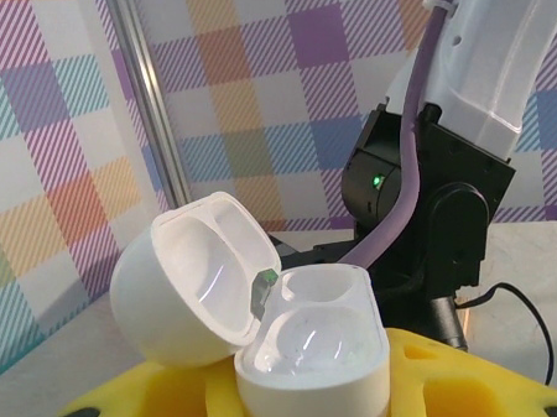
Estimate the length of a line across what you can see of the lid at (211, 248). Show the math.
Real span ≈ 2.1 cm
Edge pixels: (182, 207), (259, 316)
Span in pixels = √((259 − 182)² + (316 − 207)²) = 133 px
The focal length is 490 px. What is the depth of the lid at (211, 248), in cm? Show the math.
Depth = focal length × real span / span in pixels = 490 × 2.1 / 133 = 7.7 cm
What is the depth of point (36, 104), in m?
0.693
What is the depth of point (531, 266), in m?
0.560
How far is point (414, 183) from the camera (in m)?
0.219
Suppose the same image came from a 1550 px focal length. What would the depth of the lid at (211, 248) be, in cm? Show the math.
Depth = focal length × real span / span in pixels = 1550 × 2.1 / 133 = 24.5 cm
